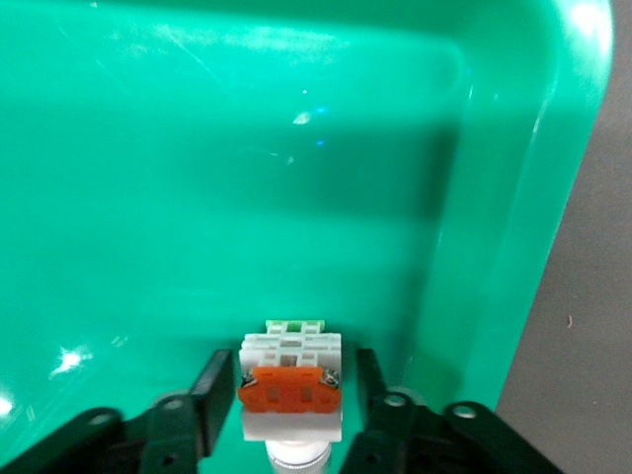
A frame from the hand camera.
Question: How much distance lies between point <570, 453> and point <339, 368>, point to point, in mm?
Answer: My estimate is 132 mm.

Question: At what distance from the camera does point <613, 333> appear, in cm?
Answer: Maybe 15.4 cm.

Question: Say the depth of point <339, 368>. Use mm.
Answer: Approximately 139 mm.

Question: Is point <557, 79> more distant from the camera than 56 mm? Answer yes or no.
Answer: Yes

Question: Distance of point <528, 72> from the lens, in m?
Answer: About 0.095 m from the camera.

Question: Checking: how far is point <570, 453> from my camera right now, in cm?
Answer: It's about 18.1 cm away.

